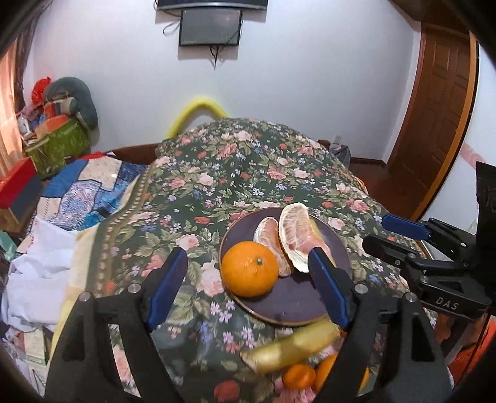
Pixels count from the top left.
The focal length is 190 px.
I need to know whether the big orange at (248, 266) is too wide for fingers that open to 30 millimeters. Is it? Reply YES or NO.
YES
i want the big orange at (248, 266) where the dark round plate at (293, 303) is. how far left/right, up/down and forward/back in camera terms? No need to be exact.
58 millimeters right, 63 millimeters down, 23 millimeters forward
